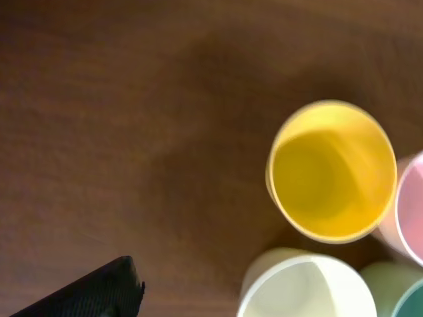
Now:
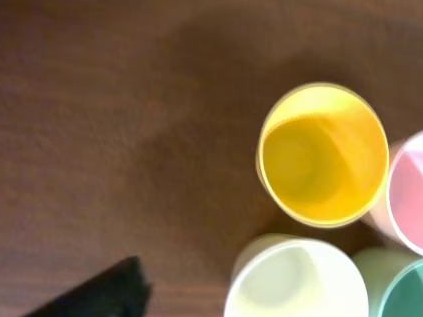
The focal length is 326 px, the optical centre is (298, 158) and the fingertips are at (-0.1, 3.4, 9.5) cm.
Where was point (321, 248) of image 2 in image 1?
[330, 263]
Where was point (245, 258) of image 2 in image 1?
[255, 272]
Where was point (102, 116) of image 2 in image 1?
[116, 132]
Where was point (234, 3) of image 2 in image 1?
[244, 22]
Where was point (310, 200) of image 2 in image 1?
[319, 216]
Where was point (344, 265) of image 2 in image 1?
[353, 280]
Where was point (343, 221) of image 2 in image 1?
[352, 237]
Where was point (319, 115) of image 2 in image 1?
[327, 131]
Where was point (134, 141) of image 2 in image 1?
[147, 156]
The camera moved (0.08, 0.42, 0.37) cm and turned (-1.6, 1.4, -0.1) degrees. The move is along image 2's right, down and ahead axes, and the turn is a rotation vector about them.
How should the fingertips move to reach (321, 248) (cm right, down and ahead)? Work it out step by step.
Match in image 1: (330, 263)
Lens distortion: small
With the camera's turn undone = (330, 263) rotated by (1.6, -1.4, 0.1) degrees = (322, 253)
Disparity in y = 253 - 248 = 5 px, too small to triangulate
Depth by eye ≈ 17.7 cm
Right of the camera = (x - centre x) · depth / focal length = (321 - 298) · 17.7 / 326 = 1.2 cm
Down from the camera = (y - centre y) · depth / focal length = (248 - 158) · 17.7 / 326 = 4.9 cm
Offset = (right, down, depth) - fingertips = (1.2, 4.9, 17.7) - (-0.1, 3.4, 9.5) = (1.3, 1.5, 8.2) cm
Is that point where the fingertips would close? no
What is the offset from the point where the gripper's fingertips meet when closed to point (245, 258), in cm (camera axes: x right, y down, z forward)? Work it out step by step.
Match in image 1: (255, 272)
Lens distortion: small
With the camera's turn undone = (255, 272) rotated by (1.6, -1.4, 0.1) degrees = (247, 262)
Disparity in y = 262 - 258 = 4 px, too small to triangulate
Depth by eye ≈ 22.1 cm
Right of the camera = (x - centre x) · depth / focal length = (245 - 298) · 22.1 / 326 = -3.6 cm
Down from the camera = (y - centre y) · depth / focal length = (258 - 158) · 22.1 / 326 = 6.8 cm
Offset = (right, down, depth) - fingertips = (-3.6, 6.8, 22.1) - (-0.1, 3.4, 9.5) = (-3.5, 3.4, 12.6) cm
Is that point where the fingertips would close? no
